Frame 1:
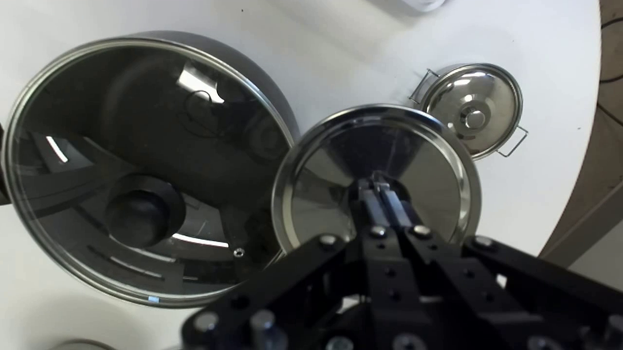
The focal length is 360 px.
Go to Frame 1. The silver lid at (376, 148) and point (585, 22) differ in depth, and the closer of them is the silver lid at (376, 148).
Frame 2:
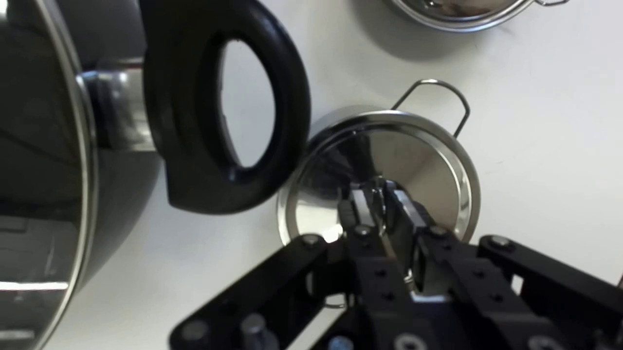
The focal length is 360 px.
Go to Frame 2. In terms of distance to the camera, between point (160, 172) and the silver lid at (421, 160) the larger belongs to point (160, 172).
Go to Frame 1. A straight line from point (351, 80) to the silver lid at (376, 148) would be 20.4 cm long.
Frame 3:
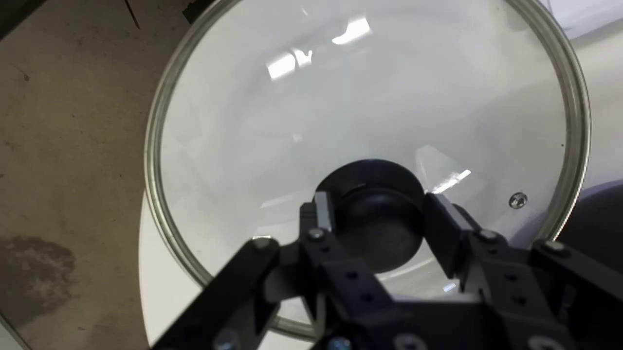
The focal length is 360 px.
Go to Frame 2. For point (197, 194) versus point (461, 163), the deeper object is point (461, 163).
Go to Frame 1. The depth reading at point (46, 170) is 34.4 cm.
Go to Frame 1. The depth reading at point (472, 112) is 34.1 cm.
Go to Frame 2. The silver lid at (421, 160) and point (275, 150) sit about 10.3 cm from each other.
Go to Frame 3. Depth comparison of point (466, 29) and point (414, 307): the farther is point (466, 29).
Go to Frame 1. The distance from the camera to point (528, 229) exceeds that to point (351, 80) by 6.8 cm.
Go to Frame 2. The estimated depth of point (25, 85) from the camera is 21.9 cm.
